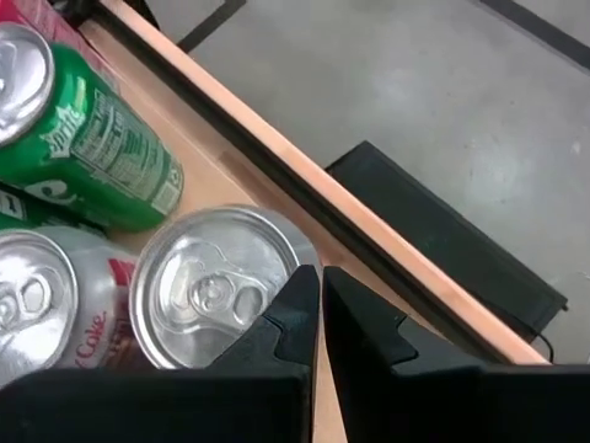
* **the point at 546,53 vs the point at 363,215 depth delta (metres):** 0.95
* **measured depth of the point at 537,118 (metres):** 1.28
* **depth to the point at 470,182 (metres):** 1.26
